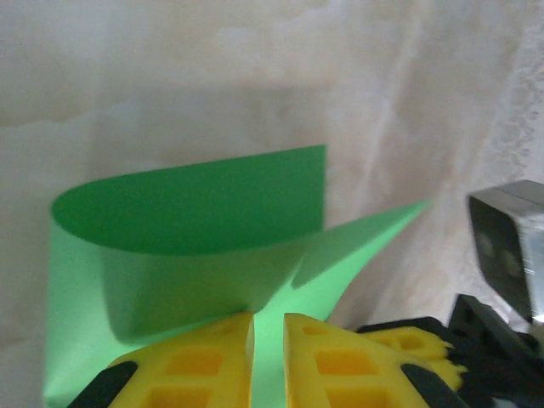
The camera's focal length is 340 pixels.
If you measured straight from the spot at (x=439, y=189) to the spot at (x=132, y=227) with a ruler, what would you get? 19.5 cm.
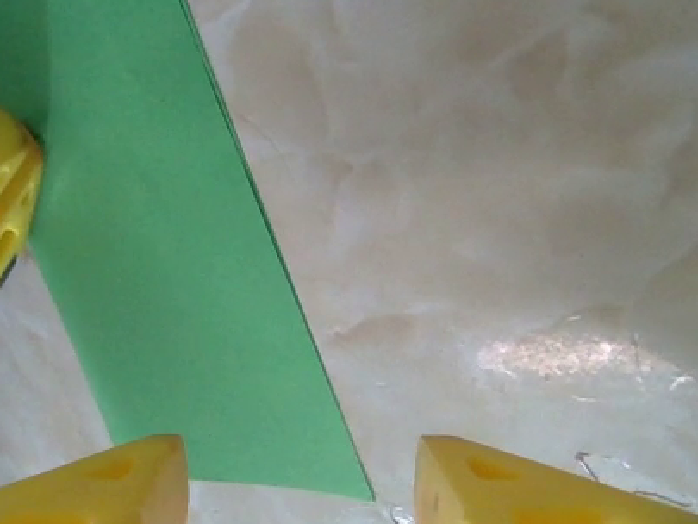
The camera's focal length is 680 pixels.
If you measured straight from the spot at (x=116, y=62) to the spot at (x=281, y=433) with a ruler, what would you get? 9.5 cm.
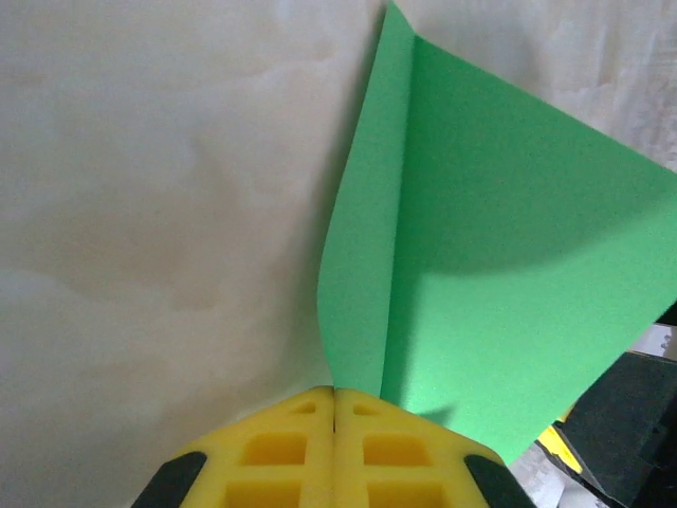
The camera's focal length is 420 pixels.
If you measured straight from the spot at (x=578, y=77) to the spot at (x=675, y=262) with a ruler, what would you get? 10.4 cm.
